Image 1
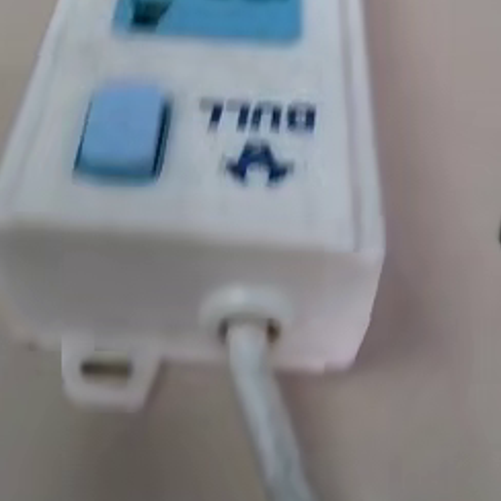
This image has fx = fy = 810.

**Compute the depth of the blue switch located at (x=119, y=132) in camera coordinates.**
That's 12.8cm.

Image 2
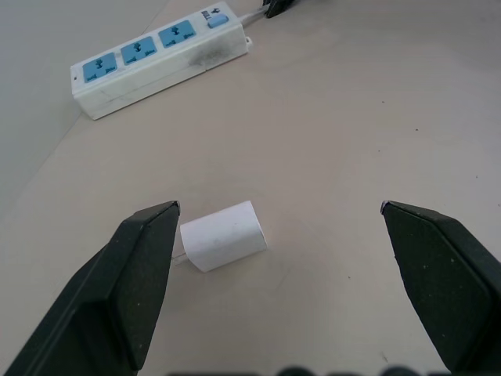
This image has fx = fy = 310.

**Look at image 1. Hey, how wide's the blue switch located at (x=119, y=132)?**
1.3cm, roughly.

